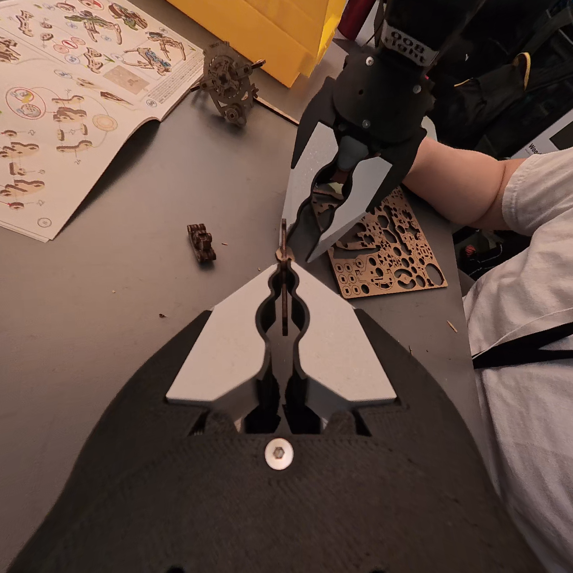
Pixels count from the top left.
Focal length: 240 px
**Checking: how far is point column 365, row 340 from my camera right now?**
Point column 365, row 340 sits about 8.2 centimetres away.

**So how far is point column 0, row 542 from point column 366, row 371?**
I get 16.4 centimetres.

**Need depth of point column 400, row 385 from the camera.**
Estimated at 6.8 centimetres.

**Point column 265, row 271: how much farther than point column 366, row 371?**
Point column 265, row 271 is farther by 5.0 centimetres.

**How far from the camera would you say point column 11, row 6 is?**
Somewhere near 20.0 centimetres.

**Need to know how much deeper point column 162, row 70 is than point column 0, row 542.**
Close to 14.9 centimetres.

